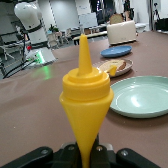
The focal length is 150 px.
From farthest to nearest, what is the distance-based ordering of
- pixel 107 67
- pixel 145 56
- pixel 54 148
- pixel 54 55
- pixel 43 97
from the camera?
pixel 54 55, pixel 145 56, pixel 107 67, pixel 43 97, pixel 54 148

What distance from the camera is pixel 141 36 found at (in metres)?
1.415

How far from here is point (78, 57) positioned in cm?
107.4

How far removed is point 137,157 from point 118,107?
0.269 m

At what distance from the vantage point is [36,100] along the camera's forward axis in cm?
54.4

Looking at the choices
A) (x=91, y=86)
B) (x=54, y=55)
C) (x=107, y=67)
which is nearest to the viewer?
(x=91, y=86)

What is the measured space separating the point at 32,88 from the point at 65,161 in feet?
2.025

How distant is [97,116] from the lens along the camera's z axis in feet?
0.351

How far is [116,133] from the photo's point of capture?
0.977 feet

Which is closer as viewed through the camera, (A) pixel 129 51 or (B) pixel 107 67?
(B) pixel 107 67

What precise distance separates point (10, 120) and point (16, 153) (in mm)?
155

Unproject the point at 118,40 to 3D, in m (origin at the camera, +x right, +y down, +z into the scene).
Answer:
(0.277, -0.346, 1.188)

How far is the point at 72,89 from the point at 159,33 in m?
1.515

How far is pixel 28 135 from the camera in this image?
36.6cm

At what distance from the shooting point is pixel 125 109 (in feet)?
1.149

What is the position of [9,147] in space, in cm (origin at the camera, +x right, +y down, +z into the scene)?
(-15.8, 13.6, 34.2)

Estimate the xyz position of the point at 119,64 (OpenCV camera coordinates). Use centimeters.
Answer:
(15.2, -8.6, 64.1)

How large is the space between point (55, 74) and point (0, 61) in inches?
56.58

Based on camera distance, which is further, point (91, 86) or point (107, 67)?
point (107, 67)

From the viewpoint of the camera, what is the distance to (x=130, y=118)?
32.9 cm

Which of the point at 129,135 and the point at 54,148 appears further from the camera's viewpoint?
the point at 54,148

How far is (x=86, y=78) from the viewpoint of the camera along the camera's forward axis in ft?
0.328

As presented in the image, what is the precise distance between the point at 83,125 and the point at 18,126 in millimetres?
356
